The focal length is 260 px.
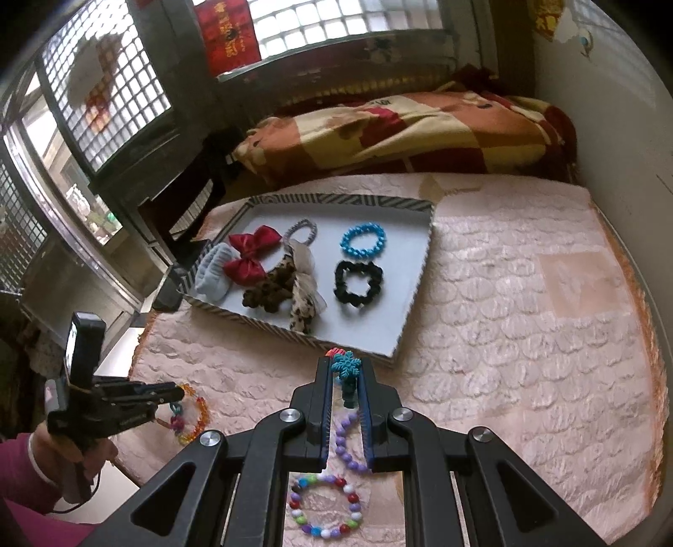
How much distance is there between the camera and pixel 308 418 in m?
0.076

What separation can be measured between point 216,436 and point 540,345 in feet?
0.942

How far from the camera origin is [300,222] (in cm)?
39.3

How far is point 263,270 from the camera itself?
0.350 meters

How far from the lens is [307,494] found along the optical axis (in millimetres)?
183

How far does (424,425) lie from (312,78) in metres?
0.767

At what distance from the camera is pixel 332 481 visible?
182 millimetres

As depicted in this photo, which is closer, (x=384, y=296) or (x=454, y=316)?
(x=454, y=316)

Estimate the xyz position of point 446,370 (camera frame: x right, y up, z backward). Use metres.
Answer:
(0.102, -0.070, -0.225)

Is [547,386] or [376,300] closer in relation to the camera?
[547,386]

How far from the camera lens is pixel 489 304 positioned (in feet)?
0.826

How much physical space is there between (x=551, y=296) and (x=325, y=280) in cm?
28.4

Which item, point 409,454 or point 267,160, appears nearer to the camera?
point 409,454

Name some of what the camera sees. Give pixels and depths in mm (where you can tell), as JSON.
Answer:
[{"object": "teal snowflake charm", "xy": [345, 363], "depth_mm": 118}, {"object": "blue bracelet", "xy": [362, 241]}]

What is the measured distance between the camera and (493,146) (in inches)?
11.98

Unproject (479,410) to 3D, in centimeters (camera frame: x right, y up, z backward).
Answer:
(12.7, -10.2, -19.4)

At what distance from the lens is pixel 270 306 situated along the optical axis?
299 mm

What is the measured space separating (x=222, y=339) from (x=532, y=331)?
36.9 centimetres
